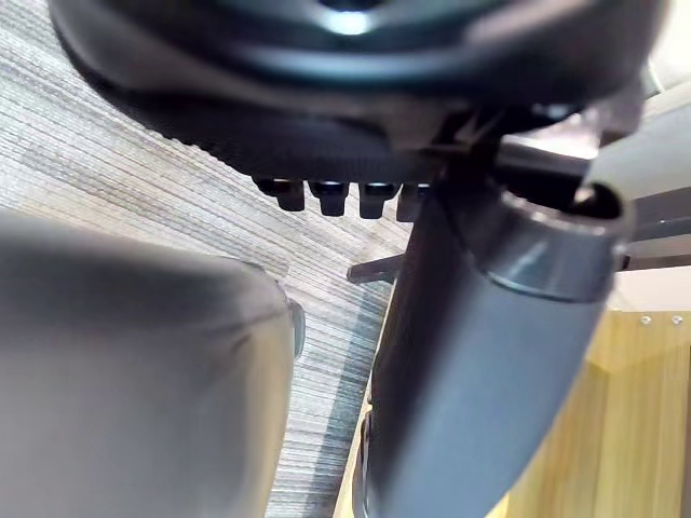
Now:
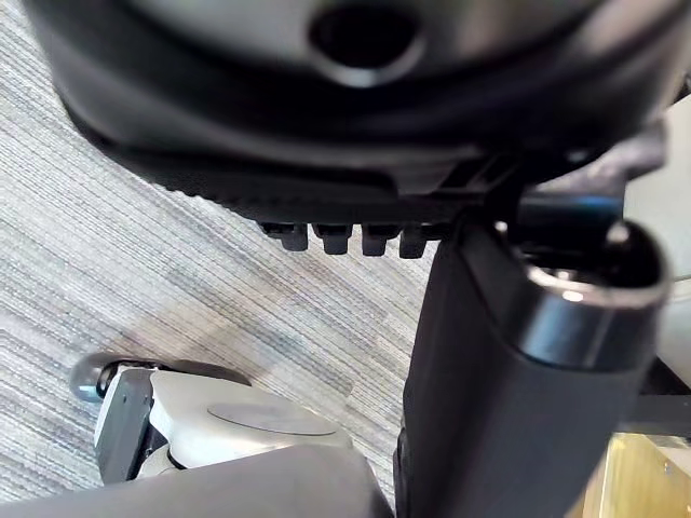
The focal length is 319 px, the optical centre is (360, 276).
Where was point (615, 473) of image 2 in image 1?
hidden
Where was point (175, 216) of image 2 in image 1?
[10, 77]
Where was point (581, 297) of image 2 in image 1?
moved
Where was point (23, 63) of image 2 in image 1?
out of view
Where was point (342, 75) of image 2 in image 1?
moved
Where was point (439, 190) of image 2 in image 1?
on the gripper
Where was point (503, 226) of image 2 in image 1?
moved
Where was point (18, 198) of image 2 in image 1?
out of view
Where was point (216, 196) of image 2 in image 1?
on the gripper
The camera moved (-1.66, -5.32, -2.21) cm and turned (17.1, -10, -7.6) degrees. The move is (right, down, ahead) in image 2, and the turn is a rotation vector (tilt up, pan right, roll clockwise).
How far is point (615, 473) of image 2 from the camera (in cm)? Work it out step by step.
In image 1: hidden, so can't triangulate
Depth: about 26.0 cm
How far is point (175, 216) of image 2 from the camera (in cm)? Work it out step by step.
In image 1: (10, 77)
Lens distortion: too large to triangulate
Depth: about 43.6 cm
